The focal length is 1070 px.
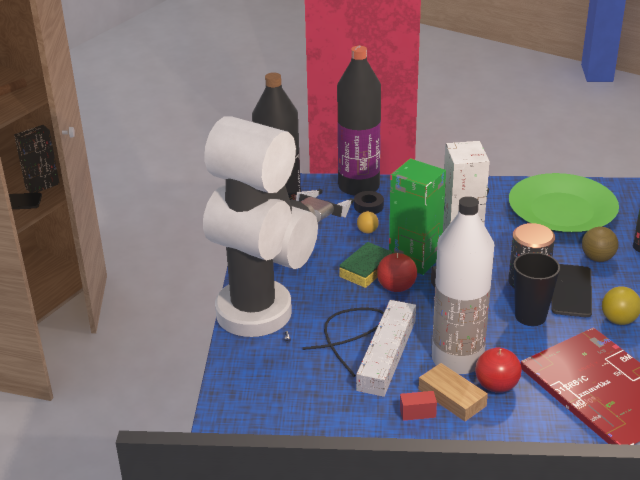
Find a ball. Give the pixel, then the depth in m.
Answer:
(367, 222), 2.074 m

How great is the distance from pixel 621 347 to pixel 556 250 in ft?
0.957

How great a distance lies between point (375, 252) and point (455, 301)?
348 mm

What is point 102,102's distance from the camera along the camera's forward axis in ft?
13.761

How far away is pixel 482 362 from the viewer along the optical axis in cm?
170.0

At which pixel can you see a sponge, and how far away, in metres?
(363, 264), 1.968 metres

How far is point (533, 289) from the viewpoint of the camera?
180.2cm

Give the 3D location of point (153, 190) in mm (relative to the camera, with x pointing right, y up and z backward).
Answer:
(-571, 170, -3650)

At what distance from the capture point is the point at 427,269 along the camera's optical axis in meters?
1.994

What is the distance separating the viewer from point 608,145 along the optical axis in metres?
3.839

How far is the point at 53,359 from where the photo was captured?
2.939 meters

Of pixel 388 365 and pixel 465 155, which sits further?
pixel 465 155

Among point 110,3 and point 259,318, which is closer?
point 259,318

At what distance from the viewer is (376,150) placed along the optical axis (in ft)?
7.134

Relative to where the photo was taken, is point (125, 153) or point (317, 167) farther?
point (125, 153)

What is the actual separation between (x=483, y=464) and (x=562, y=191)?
1.096 meters

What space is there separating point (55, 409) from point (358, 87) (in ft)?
4.168

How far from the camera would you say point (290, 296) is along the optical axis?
189.0 centimetres

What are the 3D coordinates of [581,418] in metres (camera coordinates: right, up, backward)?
(0.409, -0.279, -1.664)
